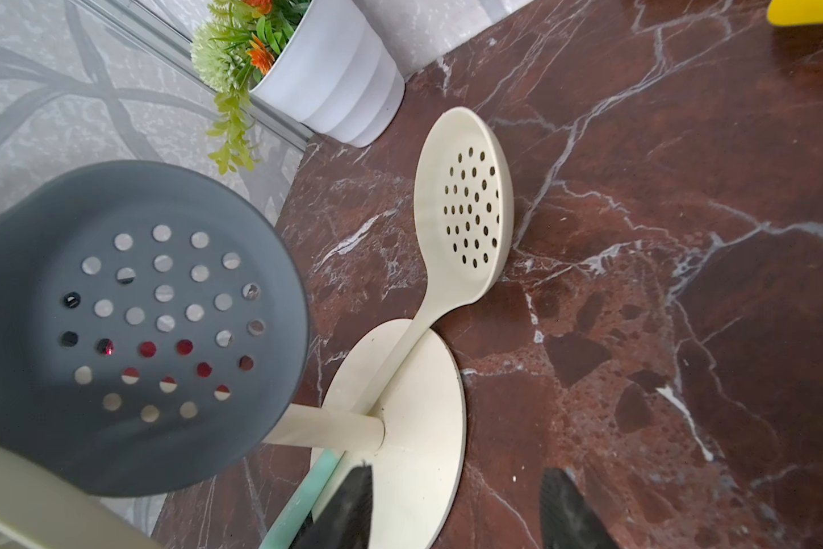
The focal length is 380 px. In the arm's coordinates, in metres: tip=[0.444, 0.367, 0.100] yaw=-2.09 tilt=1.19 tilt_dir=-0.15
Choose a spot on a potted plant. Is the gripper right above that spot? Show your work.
Potted plant: at (288, 46)
Where the gripper would land: (599, 505)
Error right in the image ≈ -0.146 m
Error up in the image ≈ 0.304 m
Image right, in the arm's axes = (cos(yaw), sin(yaw)) = (cos(-2.09), sin(-2.09)) = (-0.496, -0.868)
Image up, in the arm's axes = (-sin(yaw), cos(yaw)) = (0.868, -0.496)
Move = error right × image right + error up × image up = -0.146 × (-0.496, -0.868) + 0.304 × (0.868, -0.496) = (0.336, -0.024) m
Target = tip + move = (0.444, 0.367) + (0.336, -0.024) = (0.780, 0.343) m
Length of the move = √(0.336² + (-0.024)²) = 0.337 m
Lined up (within 0.02 m)? 0.337 ≥ 0.02, so no
